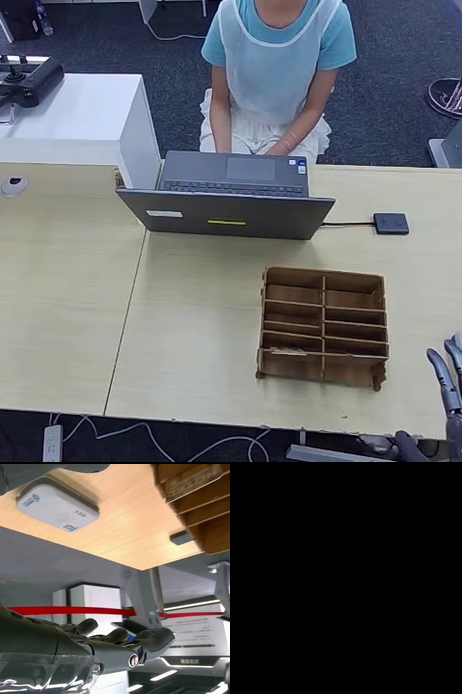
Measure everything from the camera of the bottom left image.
the spot at pixel [215, 535] z distance from camera: 30.1 cm.
the spot at pixel [223, 529] depth (from camera): 29.8 cm.
the spot at pixel [56, 474] distance to camera: 31.7 cm.
viewer distance to the spot at pixel [213, 488]: 24.0 cm.
the spot at pixel [95, 477] camera distance: 33.3 cm.
